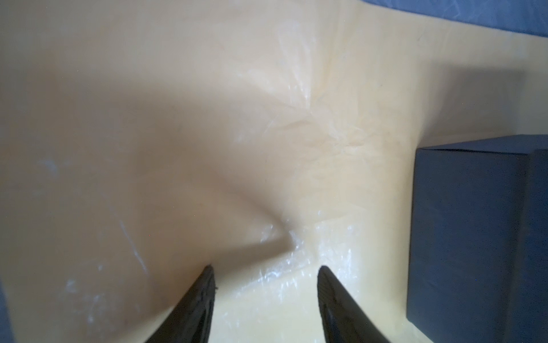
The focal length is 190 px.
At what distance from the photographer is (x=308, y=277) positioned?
0.380 feet

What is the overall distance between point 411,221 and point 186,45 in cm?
17.1

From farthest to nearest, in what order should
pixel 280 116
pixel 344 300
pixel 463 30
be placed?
pixel 463 30 > pixel 280 116 > pixel 344 300

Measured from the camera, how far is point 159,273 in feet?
0.29

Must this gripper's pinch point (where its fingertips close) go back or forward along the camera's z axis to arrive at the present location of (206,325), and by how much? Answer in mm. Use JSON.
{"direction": "back", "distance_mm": 28}

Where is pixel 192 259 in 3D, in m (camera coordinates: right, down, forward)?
(-0.036, 0.041, 0.093)

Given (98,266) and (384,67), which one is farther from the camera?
(384,67)

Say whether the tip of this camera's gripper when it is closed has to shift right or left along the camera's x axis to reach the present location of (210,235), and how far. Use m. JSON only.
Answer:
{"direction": "left", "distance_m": 0.028}

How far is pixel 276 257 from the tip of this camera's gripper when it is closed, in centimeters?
1.3

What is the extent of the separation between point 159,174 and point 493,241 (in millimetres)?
161

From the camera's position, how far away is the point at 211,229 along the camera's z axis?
0.09 metres

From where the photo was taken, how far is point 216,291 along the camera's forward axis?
0.08 metres

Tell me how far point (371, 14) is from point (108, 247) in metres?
0.17

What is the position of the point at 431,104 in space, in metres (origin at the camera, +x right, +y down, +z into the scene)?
(0.111, -0.040, 0.130)

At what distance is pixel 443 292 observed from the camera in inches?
4.67

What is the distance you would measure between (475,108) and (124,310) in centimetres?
25.1

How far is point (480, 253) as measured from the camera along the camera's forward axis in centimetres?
9.9

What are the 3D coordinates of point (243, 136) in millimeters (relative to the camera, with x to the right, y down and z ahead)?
(-12, -14, 93)

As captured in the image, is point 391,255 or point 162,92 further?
point 391,255

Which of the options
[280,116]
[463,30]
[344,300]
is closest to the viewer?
[344,300]

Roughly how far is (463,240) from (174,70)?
168mm

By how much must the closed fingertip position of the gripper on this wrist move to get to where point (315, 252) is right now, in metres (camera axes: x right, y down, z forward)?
(0.028, -0.003, 0.020)

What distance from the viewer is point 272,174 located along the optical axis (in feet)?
0.33

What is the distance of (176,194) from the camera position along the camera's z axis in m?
0.09

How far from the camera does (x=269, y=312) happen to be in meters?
0.11

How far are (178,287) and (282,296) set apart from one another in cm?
5.8
